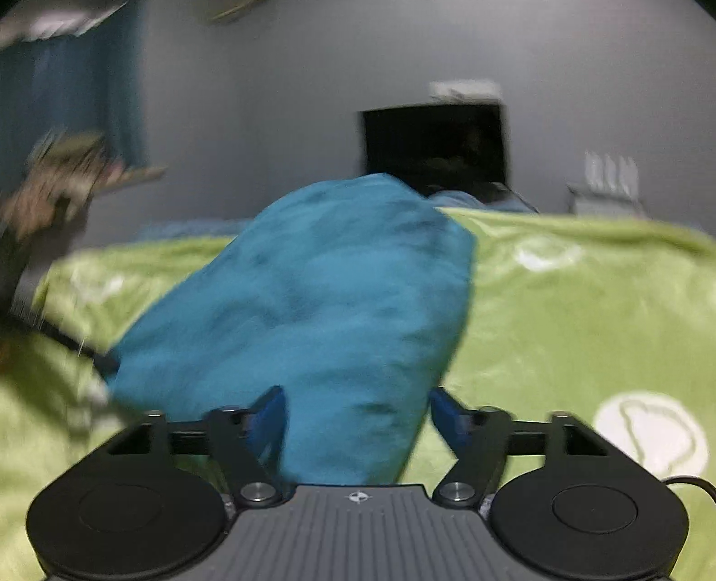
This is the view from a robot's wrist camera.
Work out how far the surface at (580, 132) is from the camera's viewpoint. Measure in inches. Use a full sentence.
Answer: In this image, the depth of the surface at (580, 132) is roughly 56.5in.
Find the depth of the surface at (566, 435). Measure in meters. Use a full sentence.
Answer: Along the camera's viewing axis, the surface at (566, 435) is 0.073m out.
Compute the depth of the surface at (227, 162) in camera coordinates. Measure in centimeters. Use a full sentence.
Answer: The surface at (227, 162) lies at roughly 239.2cm from the camera.
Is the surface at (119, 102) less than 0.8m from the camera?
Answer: no
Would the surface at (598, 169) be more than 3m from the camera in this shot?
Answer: no
